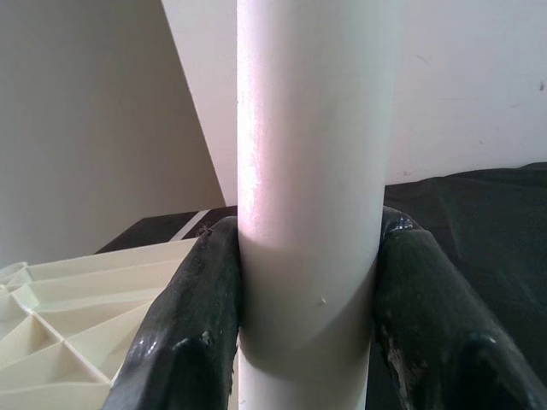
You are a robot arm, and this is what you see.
Q1. Is the point at [541, 256] further back in the scene than the point at [343, 309]? (yes/no)
A1. Yes

Q2. How far away from the viewer does the point at [455, 166] sit? Give it in inches. Just the number.
A2. 19

Q3. So how far is the point at [541, 256] from the point at [305, 105]? Give it in inches. Just the number.
A3. 14

